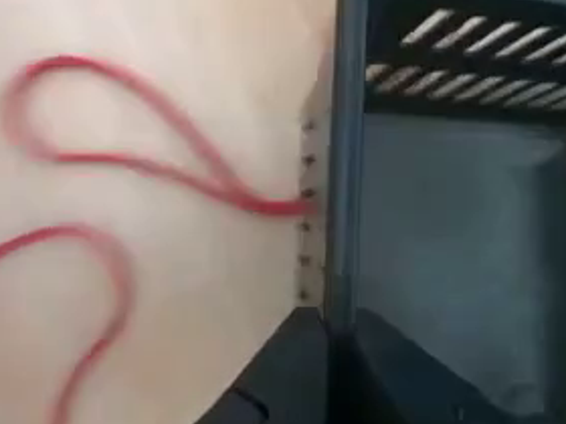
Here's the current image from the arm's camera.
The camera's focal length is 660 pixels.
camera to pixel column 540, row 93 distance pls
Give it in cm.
16.7 cm
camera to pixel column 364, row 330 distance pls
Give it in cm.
9.6 cm
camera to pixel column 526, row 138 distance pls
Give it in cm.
19.1 cm
